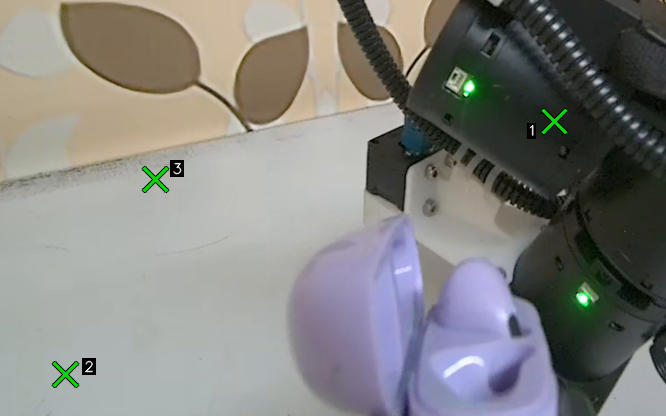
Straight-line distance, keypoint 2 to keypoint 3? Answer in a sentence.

Measured in 3D, the distance from keypoint 2 to keypoint 3 is 18.6 centimeters.

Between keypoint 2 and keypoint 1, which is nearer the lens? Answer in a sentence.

Of keypoint 1 and keypoint 2, the lower depth value goes to keypoint 1.

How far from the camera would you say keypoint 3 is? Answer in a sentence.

From where the picture was taken, keypoint 3 is about 53.5 centimeters away.

